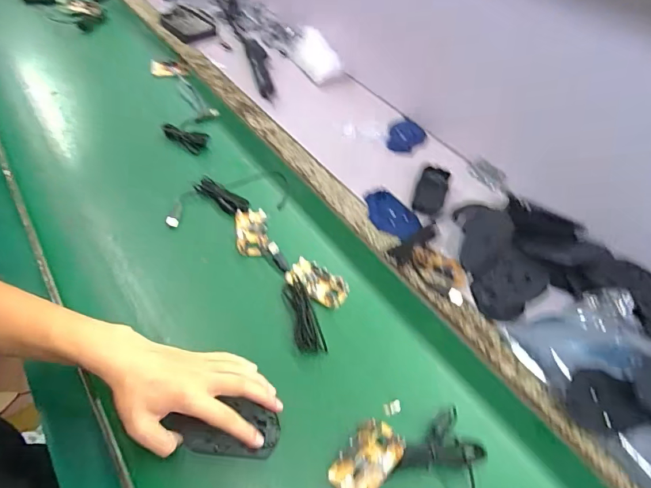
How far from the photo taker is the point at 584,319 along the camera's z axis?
558mm

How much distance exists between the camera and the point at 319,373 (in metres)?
0.491

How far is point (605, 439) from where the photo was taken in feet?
1.537

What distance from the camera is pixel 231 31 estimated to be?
1.023m

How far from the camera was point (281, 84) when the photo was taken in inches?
35.64

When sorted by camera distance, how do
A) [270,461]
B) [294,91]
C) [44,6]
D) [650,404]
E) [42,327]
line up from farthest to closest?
[44,6], [294,91], [650,404], [270,461], [42,327]

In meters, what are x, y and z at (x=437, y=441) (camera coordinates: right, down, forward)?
(0.116, 0.208, 0.447)

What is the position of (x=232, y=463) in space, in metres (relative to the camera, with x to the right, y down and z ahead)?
(-0.097, 0.227, 0.418)

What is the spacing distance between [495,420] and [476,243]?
10.12 inches

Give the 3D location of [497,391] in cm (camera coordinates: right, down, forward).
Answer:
(19.6, 17.0, 49.5)

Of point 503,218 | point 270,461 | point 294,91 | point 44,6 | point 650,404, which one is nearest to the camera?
point 270,461

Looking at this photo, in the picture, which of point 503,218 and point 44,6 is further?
point 44,6

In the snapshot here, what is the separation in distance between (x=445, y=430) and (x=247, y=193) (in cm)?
42.3

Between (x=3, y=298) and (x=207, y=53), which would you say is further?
(x=207, y=53)

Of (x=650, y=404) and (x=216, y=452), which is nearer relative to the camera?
(x=216, y=452)

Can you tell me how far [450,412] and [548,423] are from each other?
0.115 meters

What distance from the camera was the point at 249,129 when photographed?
2.551ft

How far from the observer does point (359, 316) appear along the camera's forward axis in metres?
0.544

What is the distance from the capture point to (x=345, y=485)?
40.3cm

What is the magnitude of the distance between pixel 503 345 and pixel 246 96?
0.663 meters

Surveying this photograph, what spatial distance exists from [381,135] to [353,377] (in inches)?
18.93

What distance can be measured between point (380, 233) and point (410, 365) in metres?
0.211

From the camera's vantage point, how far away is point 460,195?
0.715 meters
